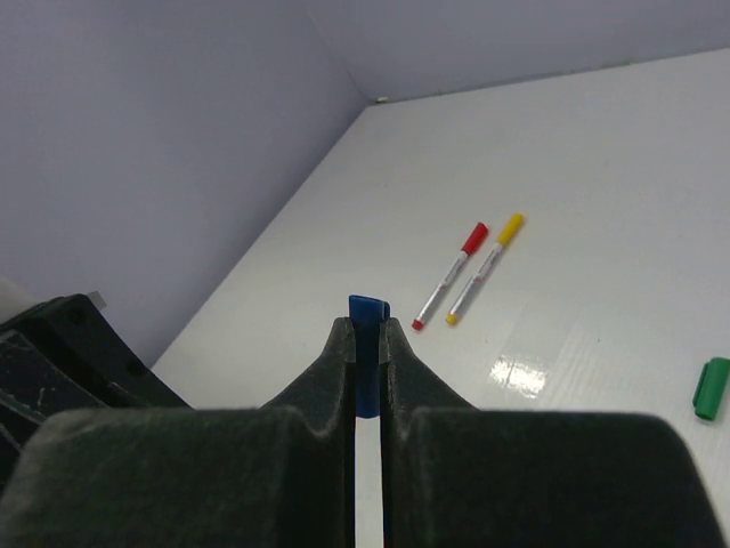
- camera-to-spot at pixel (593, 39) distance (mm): 583
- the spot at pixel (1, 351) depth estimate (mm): 162
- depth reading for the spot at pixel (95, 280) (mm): 680
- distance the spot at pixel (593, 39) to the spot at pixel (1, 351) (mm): 691
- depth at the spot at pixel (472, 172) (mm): 582
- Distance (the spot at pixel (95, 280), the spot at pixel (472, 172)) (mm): 581
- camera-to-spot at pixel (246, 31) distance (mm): 759
